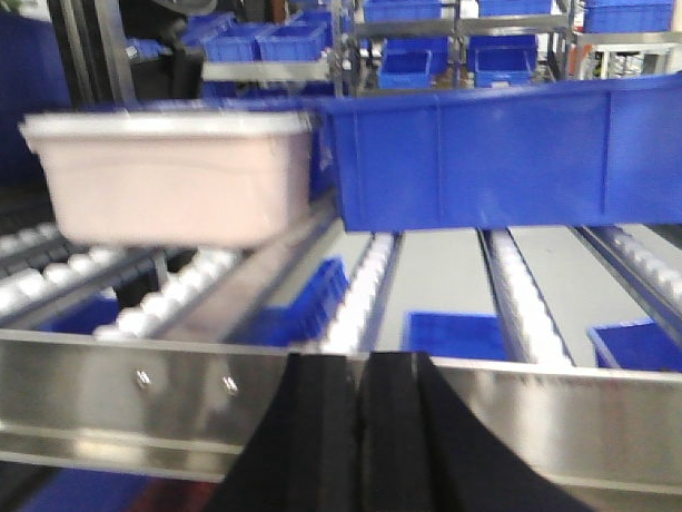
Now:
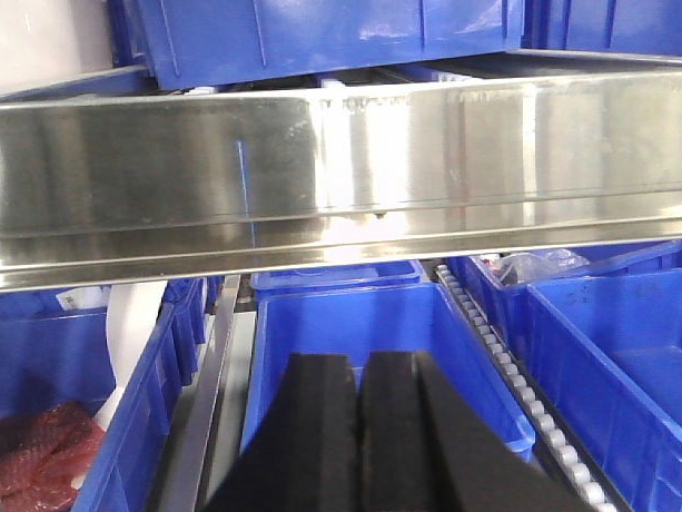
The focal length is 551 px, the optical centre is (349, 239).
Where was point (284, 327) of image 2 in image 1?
hidden
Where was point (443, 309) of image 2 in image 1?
hidden
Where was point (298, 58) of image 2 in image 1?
[474, 213]
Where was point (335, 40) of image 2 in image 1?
[512, 201]
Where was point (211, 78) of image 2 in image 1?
[391, 226]
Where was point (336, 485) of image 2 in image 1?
on the gripper
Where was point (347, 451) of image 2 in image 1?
on the gripper
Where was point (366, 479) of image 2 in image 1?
on the gripper
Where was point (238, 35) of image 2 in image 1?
[421, 192]
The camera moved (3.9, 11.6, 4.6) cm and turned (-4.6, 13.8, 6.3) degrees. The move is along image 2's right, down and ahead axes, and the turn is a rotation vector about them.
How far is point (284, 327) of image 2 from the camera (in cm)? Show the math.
Match in image 1: hidden, so can't triangulate
Estimated depth ≈ 95.1 cm
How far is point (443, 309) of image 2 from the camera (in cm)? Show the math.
Match in image 1: hidden, so can't triangulate
Estimated depth ≈ 93.5 cm
